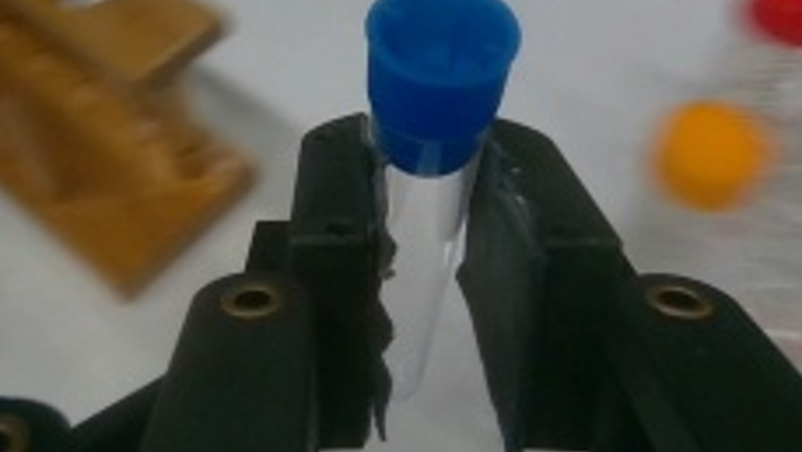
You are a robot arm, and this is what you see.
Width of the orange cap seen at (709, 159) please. around 1.9 cm
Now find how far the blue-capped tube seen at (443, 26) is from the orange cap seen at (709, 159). around 9.6 cm
